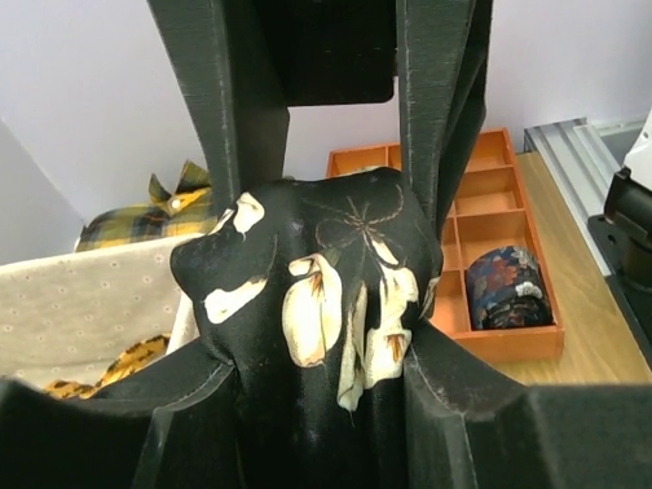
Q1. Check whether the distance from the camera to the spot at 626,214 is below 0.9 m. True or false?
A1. true

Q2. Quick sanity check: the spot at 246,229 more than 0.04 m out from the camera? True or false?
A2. true

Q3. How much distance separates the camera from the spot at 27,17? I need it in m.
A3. 0.646 m

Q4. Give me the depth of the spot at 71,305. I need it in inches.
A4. 21.8 in

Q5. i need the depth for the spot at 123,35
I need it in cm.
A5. 66.0 cm

